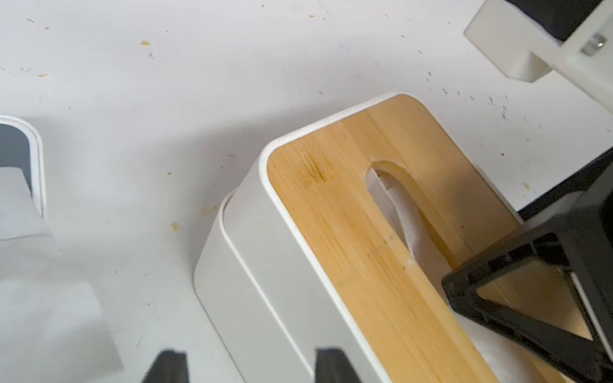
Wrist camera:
### Please compare the point at 495,59 and the point at 171,237 and say which is nearer to the camera. Tell me briefly.
Closer: the point at 495,59

### What's the depth to the point at 507,242 (inches)? Answer in a sentence.
The camera is 7.9 in from the point at 507,242.

### Q: distance between the point at 182,18 and the point at 507,242 (inches)? Answer in a sentence.
My estimate is 12.2 in.

### which is deeper the point at 300,29 or the point at 243,362
Tell me briefly.
The point at 300,29.

### From the camera's point of view, which is nearer: the point at 182,18 or the point at 337,253? Tell me briefly.
Going with the point at 337,253.

### Distance between the point at 243,362 and the point at 495,59 please
[inches] Tell me briefly.
6.8 in

### Taking depth into account, what's the distance between the point at 171,237 and the point at 337,253 (inches)? Tell me briefly.
4.8 in or so.

